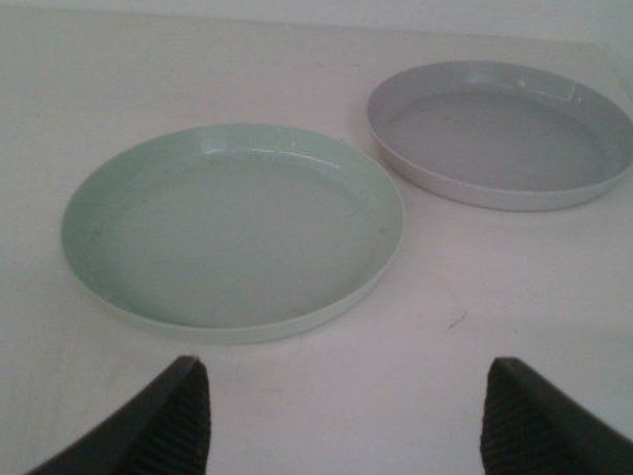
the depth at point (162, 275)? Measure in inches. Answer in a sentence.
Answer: The z-distance from the camera to point (162, 275) is 12.7 inches.
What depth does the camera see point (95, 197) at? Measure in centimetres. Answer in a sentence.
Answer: From the lens, point (95, 197) is about 36.4 centimetres away.
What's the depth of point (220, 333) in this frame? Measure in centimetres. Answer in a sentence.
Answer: From where the picture was taken, point (220, 333) is about 27.1 centimetres away.
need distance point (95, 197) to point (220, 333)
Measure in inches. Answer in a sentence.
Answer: The Euclidean distance from point (95, 197) to point (220, 333) measures 5.8 inches.
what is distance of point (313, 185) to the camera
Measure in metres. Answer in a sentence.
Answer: Seen from the camera, point (313, 185) lies at a depth of 0.386 metres.
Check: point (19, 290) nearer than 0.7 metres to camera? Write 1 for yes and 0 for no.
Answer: 1
